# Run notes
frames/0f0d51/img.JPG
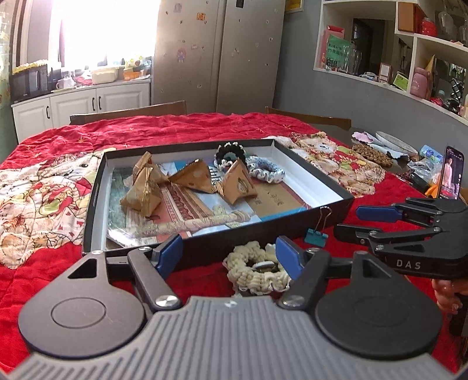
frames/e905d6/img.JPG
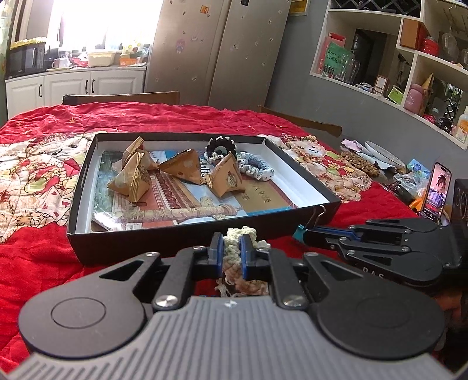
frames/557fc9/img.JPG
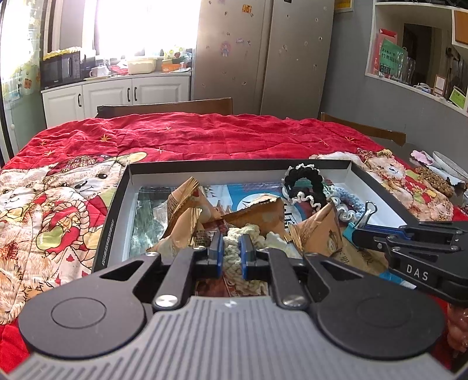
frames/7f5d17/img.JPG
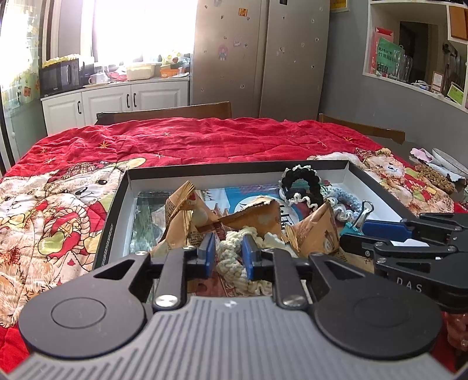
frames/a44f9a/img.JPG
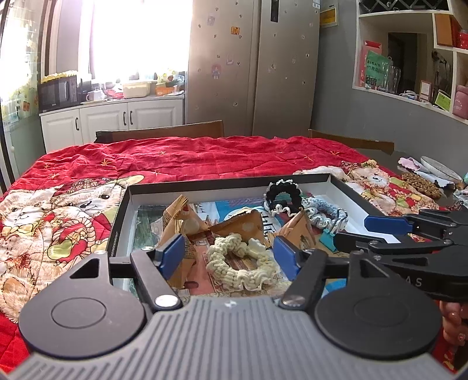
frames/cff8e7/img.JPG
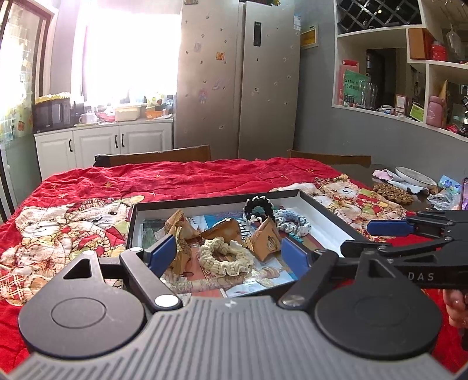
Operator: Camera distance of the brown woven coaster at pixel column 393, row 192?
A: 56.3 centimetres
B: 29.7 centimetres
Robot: A: 56.3 centimetres
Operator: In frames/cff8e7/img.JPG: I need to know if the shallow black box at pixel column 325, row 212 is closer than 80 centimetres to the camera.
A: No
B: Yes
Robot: B: Yes
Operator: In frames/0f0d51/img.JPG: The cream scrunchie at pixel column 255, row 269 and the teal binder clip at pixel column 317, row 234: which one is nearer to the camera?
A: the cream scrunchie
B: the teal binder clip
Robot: A: the cream scrunchie
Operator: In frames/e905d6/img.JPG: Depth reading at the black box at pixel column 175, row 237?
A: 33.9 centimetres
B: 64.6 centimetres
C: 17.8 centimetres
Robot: C: 17.8 centimetres
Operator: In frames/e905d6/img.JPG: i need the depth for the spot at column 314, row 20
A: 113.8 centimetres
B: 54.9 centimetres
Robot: A: 113.8 centimetres
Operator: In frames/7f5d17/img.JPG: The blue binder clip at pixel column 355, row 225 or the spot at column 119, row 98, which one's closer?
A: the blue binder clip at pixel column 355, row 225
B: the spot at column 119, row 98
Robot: A: the blue binder clip at pixel column 355, row 225
